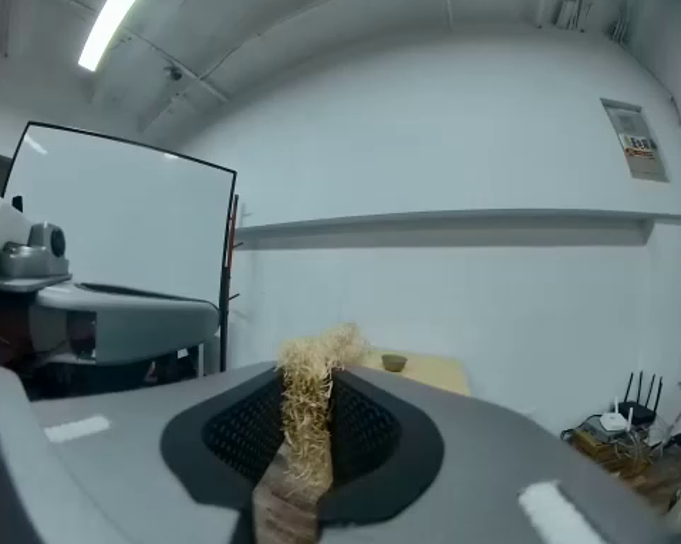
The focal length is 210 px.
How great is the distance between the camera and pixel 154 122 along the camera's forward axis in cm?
188.0

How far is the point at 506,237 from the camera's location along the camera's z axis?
99.6 cm

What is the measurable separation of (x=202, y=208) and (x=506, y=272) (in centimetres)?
161.1

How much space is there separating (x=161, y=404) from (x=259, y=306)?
1.586 m

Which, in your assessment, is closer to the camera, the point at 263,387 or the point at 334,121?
the point at 263,387

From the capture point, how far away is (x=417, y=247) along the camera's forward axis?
1167 millimetres

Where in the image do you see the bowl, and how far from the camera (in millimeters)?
[391, 361], 859 millimeters

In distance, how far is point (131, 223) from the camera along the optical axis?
69.2cm

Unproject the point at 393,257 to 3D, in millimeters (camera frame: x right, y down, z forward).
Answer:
(298, -78, 1212)

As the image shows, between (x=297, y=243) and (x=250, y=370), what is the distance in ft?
4.582

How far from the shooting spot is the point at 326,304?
1334mm

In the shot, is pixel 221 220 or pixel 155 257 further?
pixel 221 220

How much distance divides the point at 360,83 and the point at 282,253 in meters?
1.353

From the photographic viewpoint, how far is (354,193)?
45.61 inches

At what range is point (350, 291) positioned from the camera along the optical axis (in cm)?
128.6

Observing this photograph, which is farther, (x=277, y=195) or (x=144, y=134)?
(x=144, y=134)

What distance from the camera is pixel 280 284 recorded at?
4.809ft

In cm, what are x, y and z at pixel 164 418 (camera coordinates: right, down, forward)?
(-4.9, 4.5, 4.4)
